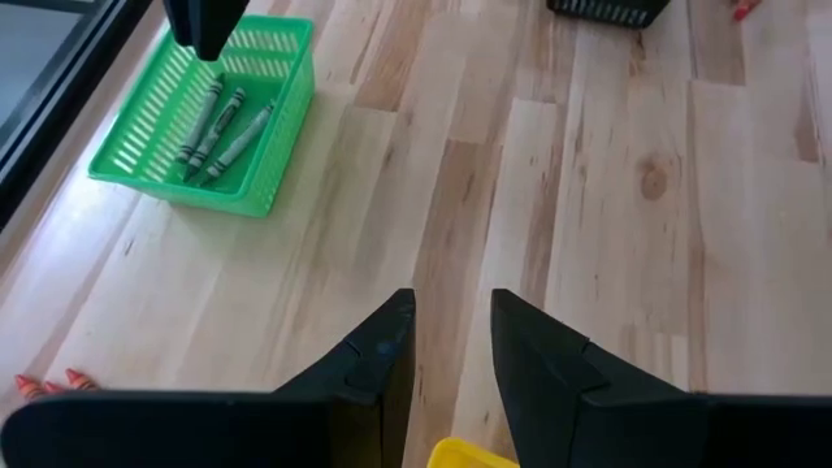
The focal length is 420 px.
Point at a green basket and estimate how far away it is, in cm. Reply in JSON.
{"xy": [264, 63], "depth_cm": 34.0}
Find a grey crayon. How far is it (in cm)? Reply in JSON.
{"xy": [212, 95], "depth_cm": 34.8}
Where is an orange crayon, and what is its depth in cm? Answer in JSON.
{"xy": [73, 375], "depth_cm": 27.2}
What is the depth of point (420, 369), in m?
0.262
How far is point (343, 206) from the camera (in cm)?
31.0
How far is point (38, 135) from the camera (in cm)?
33.6
